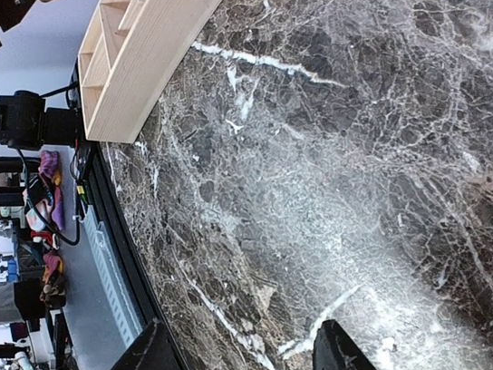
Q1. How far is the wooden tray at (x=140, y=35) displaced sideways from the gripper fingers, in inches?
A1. 3.1 to the left

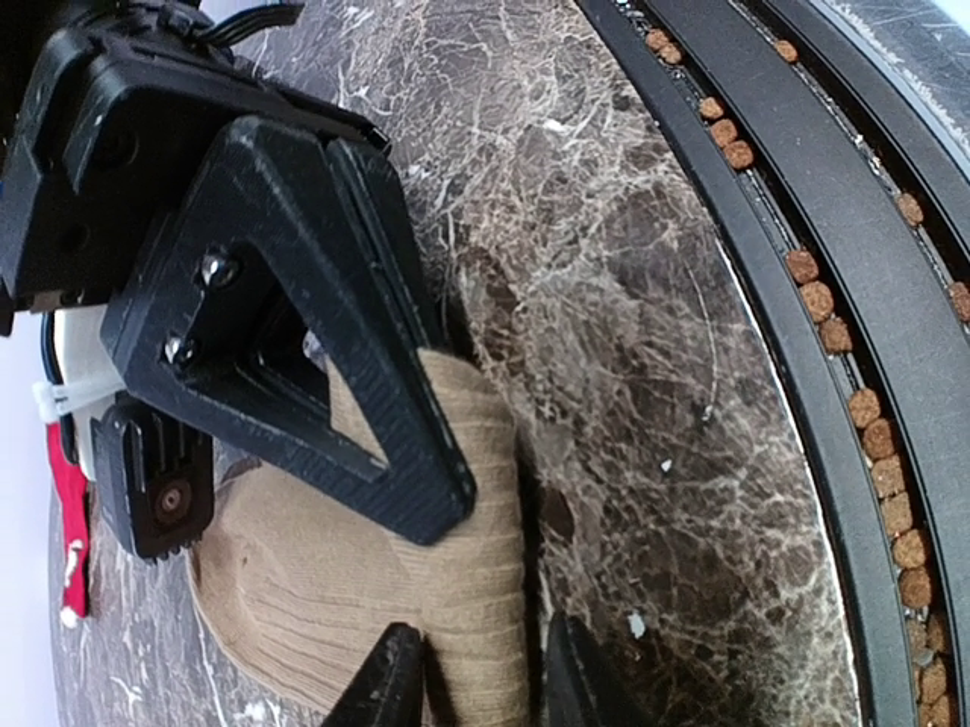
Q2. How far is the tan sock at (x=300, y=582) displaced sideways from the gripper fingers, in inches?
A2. 2.2 to the left

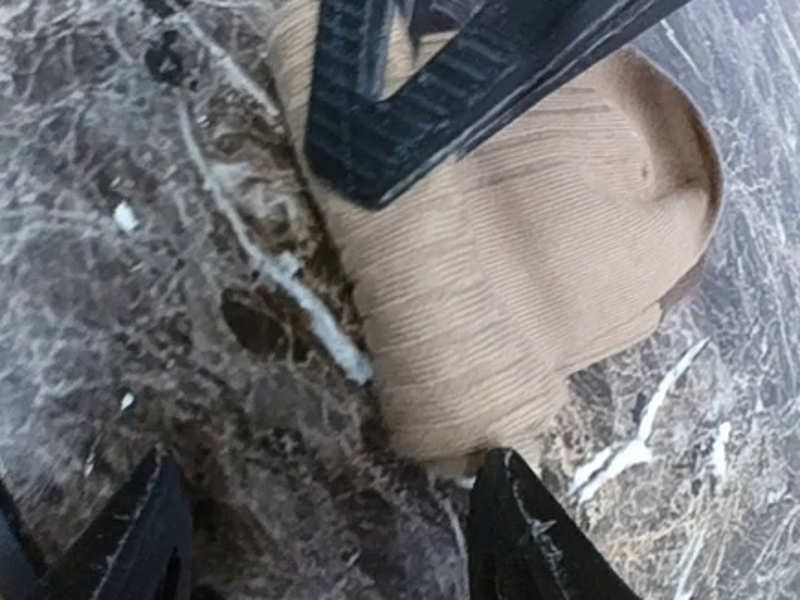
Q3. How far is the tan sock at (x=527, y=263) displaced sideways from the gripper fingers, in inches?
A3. 1.7 to the right

